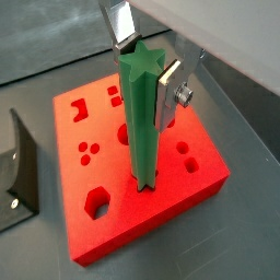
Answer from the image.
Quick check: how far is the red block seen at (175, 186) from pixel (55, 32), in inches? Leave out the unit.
16.4
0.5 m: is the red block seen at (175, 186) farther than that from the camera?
No
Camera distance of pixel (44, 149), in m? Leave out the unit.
0.331
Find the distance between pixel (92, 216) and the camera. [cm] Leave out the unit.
25.9
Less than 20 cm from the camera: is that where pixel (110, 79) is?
No
